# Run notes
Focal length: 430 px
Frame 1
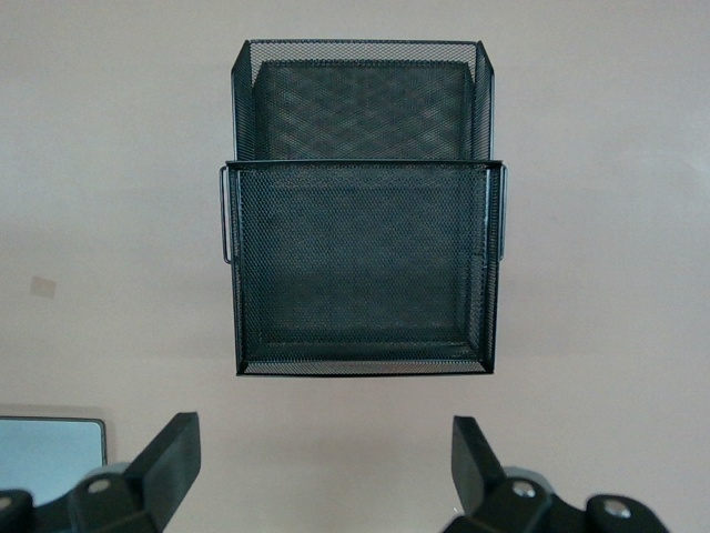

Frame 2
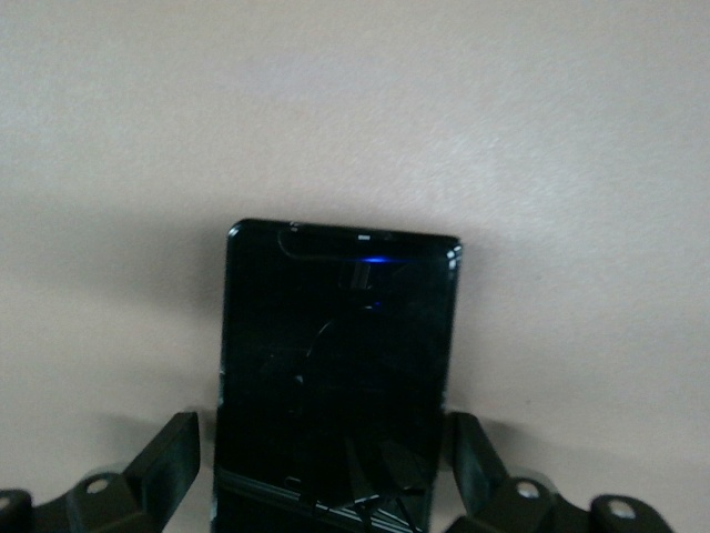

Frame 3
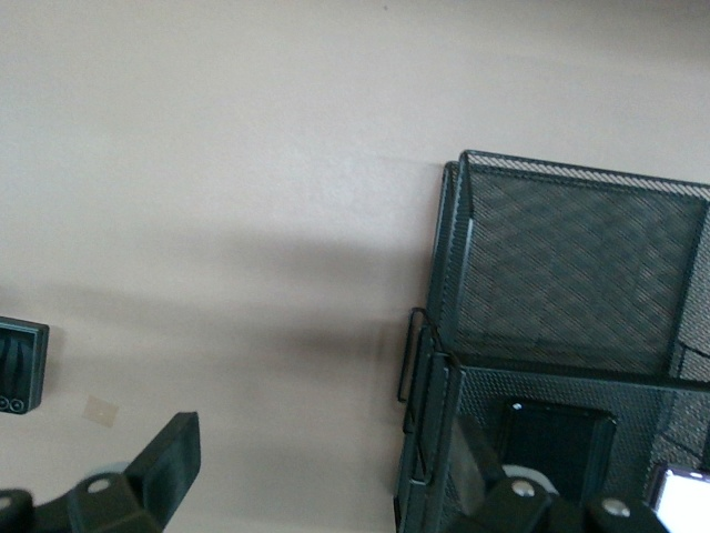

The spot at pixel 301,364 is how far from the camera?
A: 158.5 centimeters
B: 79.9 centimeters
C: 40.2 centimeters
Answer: C
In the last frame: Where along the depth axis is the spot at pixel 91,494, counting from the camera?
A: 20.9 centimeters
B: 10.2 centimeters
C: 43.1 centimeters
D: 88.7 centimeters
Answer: B
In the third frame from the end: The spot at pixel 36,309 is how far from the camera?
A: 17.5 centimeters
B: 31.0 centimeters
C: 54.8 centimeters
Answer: C
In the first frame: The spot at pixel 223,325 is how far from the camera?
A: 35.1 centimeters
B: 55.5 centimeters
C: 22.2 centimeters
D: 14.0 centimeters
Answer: B
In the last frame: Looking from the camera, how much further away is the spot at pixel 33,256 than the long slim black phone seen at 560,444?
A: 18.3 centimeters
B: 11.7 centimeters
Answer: B
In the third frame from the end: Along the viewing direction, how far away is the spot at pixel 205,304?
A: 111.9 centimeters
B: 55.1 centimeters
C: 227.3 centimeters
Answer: B
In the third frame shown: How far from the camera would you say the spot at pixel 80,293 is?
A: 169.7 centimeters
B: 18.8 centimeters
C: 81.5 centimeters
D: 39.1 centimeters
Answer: D
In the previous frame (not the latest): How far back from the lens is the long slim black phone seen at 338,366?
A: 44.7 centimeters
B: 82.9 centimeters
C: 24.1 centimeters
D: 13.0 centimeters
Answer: D
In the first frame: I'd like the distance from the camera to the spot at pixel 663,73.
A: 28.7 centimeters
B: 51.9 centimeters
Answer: B
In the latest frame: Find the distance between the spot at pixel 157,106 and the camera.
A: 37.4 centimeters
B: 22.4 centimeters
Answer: A
